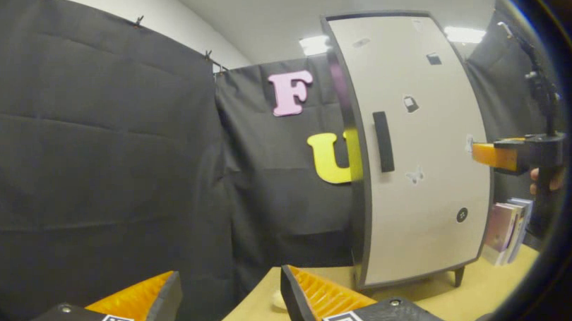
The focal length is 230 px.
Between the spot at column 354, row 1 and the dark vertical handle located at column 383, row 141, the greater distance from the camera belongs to the spot at column 354, row 1.
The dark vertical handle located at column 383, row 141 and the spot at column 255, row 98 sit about 110 centimetres from each other.
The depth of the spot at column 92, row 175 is 54 centimetres.
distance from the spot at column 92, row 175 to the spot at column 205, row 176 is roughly 60 centimetres
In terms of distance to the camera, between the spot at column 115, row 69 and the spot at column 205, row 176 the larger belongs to the spot at column 205, row 176.
